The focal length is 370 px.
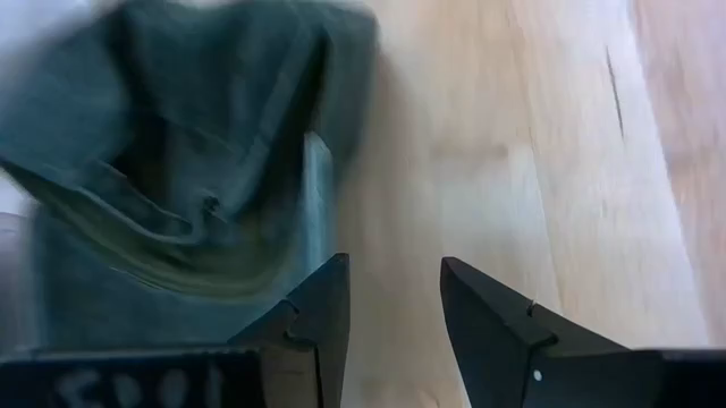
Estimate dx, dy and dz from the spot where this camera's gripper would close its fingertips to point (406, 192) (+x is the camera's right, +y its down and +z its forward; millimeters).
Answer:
(8, -26, 56)

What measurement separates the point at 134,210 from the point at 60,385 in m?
0.150

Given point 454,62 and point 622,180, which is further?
point 454,62

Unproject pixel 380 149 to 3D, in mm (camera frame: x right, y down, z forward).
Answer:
(7, -27, 172)

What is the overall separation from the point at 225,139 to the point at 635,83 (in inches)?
6.92

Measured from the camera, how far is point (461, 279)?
8.8cm

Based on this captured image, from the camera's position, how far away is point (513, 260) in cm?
15.0

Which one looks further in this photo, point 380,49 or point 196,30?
point 380,49

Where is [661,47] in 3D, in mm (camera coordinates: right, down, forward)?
(117, -64, 144)

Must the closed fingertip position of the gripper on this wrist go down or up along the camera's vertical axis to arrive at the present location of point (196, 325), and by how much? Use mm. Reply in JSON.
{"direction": "down", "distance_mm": 34}

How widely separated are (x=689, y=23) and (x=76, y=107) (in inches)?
9.67

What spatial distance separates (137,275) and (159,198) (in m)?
0.036

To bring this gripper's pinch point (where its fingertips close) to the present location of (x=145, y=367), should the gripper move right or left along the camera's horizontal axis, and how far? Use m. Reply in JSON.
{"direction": "left", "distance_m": 0.032}

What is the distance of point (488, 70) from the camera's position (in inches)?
6.37

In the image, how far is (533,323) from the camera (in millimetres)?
66

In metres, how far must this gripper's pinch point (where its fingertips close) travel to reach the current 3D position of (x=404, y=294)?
0.055

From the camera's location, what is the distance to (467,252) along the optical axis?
15.6cm

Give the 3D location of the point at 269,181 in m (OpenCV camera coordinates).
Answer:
(-0.044, -0.012, 0.167)

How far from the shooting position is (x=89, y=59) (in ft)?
0.480

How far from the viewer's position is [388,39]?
177 millimetres

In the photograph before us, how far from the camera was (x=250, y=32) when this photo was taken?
0.154 m

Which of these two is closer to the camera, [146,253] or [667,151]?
[667,151]

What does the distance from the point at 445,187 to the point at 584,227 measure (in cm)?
5.7

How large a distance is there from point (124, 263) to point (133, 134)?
5.8 centimetres

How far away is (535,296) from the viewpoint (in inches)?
5.76
